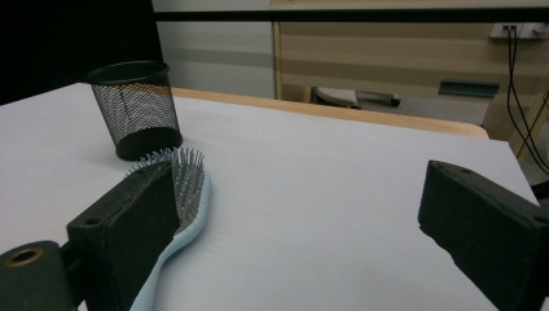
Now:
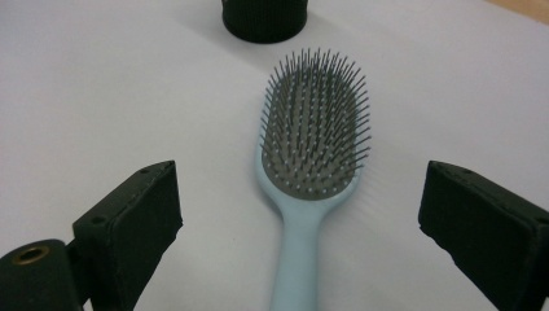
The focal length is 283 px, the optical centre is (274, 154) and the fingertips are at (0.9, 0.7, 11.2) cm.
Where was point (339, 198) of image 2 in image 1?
[182, 240]
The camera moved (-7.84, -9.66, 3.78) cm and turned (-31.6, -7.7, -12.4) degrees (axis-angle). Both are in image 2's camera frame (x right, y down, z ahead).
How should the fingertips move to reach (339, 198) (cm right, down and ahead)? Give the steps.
Match in image 1: (182, 240)
Lens distortion: small
Corrected for the turn = (182, 240) rotated by (31.6, 7.7, 12.4) degrees = (224, 63)
Disparity in y = 63 - 198 = -135 px
Pixels from centre = 63 - 154 = -91 px
Depth = (focal length * move down - pixels from centre * move ahead) / disparity = (283 * (-9.66) - (-91) * 3.78) / (-135) = (-2733.78 - (-343.98)) / (-135) = -2389.8 / (-135) = 17.7 cm
Right of the camera = (x - centre x) * depth / focal length = (339 - 274) * 17.7 / 283 = 4.1 cm
Down from the camera = (y - centre y) * depth / focal length = (198 - 154) * 17.7 / 283 = 2.8 cm
From the fingertips = (right, down, depth) - fingertips = (4.1, 2.8, 17.7) - (0.9, 0.7, 11.2) = (3.2, 2.1, 6.5) cm
Between the fingers? no
